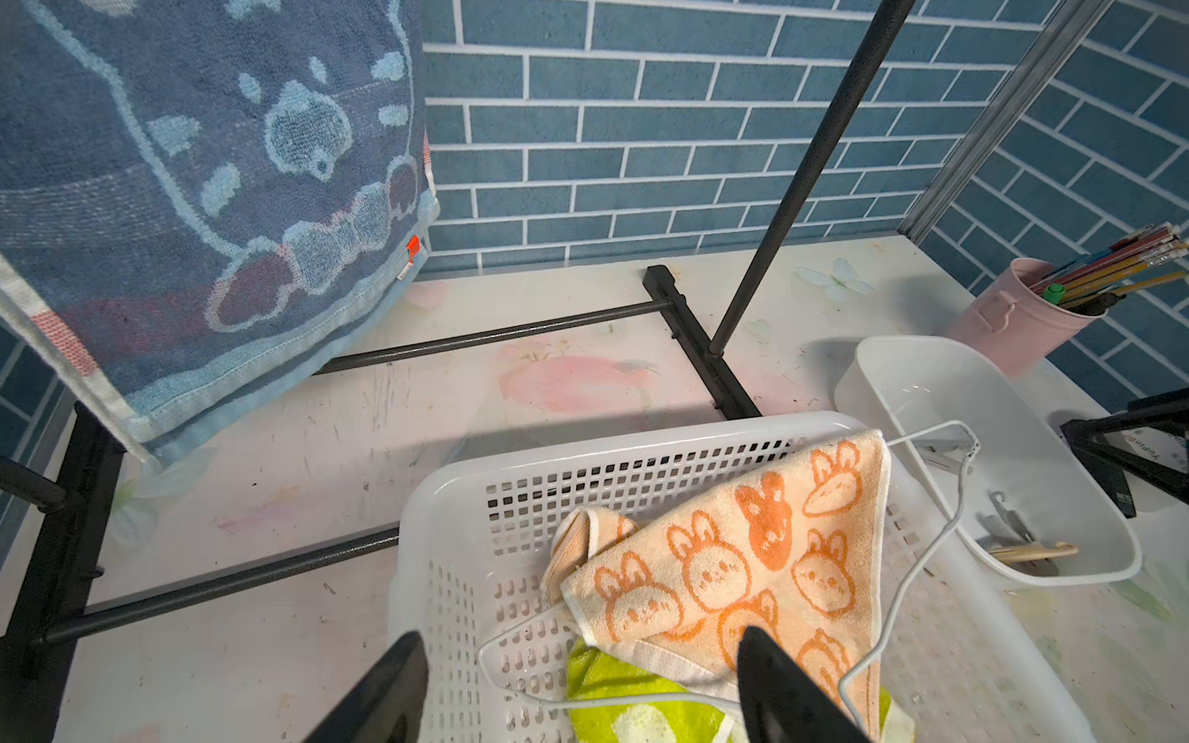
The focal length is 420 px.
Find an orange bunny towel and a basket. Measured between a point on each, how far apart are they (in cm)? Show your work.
Orange bunny towel: at (762, 553), depth: about 29.6 cm
Basket: at (968, 677), depth: about 25.0 cm
Offset across the image: about 11.9 cm
Depth offset = 29.6 - 25.0 = 4.6 cm
Straight-line distance = sqrt(offset across the image^2 + depth offset^2) = sqrt(11.9^2 + 4.6^2) = 12.8 cm
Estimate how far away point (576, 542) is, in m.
0.300
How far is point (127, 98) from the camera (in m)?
0.144
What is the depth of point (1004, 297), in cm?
44.7
